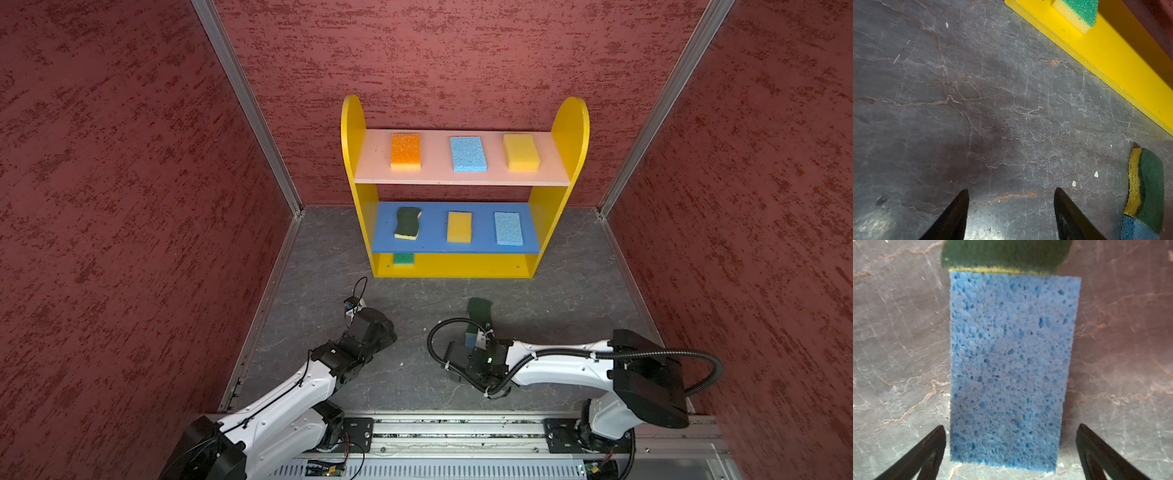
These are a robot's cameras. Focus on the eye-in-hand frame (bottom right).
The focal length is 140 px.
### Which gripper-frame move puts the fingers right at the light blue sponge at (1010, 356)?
0.3 centimetres right, then 5.0 centimetres up, then 1.4 centimetres forward

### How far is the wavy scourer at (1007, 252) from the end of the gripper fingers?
about 10.3 centimetres

